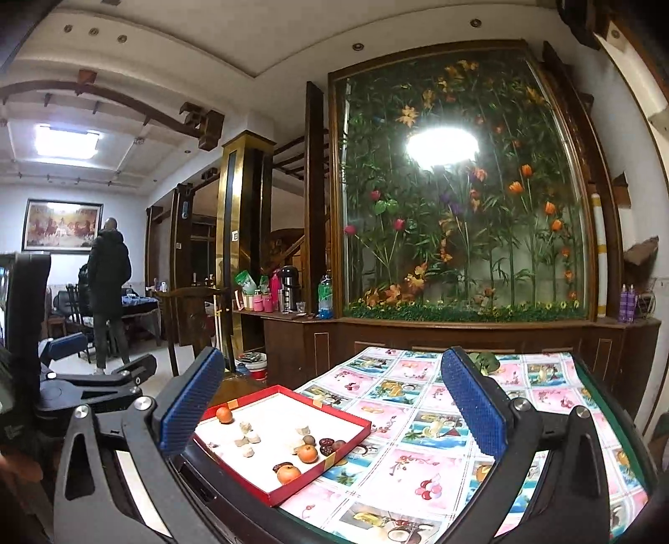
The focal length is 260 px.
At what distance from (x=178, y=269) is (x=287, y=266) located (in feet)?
7.234

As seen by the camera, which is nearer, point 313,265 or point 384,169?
point 384,169

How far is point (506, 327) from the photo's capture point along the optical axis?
1207 mm

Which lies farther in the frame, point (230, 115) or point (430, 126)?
point (230, 115)

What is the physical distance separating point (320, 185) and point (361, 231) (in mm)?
569

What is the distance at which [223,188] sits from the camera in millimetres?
2434

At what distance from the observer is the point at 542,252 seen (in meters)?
1.177

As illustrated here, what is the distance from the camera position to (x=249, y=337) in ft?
7.561

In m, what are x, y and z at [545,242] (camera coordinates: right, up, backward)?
(1.305, 0.203, -1.160)

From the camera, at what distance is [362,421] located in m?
0.434

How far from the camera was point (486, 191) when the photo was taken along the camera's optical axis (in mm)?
1322

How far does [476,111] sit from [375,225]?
113.8 centimetres

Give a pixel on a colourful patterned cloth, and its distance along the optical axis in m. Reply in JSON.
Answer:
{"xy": [417, 459], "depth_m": 0.326}

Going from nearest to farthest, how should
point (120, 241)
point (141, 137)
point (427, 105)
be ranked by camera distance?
point (427, 105) < point (120, 241) < point (141, 137)

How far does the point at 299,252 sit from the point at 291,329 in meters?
0.996

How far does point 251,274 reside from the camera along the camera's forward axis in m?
2.374

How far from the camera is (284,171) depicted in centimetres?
423.3

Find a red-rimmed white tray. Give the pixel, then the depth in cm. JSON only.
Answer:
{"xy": [343, 452], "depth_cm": 34.7}

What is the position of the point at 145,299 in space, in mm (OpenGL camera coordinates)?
(-2712, -345, -3042)
